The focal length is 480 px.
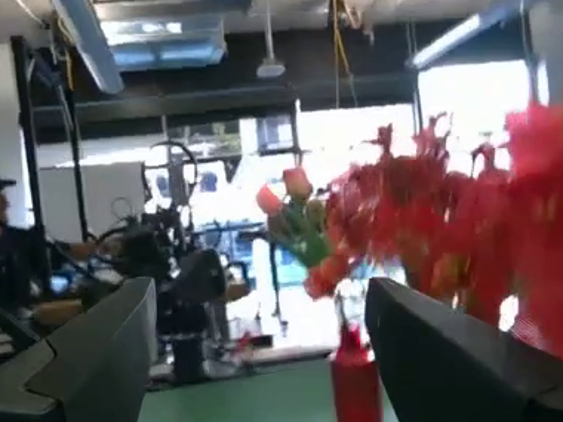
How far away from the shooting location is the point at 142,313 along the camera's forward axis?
0.293ft

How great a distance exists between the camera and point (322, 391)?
2.287 feet

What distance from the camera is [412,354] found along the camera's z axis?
88 mm

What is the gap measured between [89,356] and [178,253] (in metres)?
0.581

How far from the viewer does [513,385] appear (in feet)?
0.211

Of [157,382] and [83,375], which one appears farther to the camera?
[157,382]

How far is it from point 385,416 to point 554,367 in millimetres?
592

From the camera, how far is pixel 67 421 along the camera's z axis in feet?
0.187

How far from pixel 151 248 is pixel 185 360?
235mm

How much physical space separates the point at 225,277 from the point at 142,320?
523 mm

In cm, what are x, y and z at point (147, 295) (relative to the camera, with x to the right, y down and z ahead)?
(-2.7, 1.7, 9.3)

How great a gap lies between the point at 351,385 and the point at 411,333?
0.533 m

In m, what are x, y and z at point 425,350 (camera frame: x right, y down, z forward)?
(0.024, 0.023, 0.083)

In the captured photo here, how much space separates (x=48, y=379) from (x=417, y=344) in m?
0.060

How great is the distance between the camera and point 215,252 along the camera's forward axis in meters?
0.612

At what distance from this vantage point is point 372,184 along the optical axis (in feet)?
1.187

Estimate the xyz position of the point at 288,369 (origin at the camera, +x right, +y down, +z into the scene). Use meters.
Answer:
(0.009, 0.262, 0.797)

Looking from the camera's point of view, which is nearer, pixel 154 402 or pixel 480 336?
pixel 480 336

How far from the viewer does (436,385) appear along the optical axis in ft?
0.266

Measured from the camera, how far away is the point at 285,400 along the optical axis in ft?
2.218
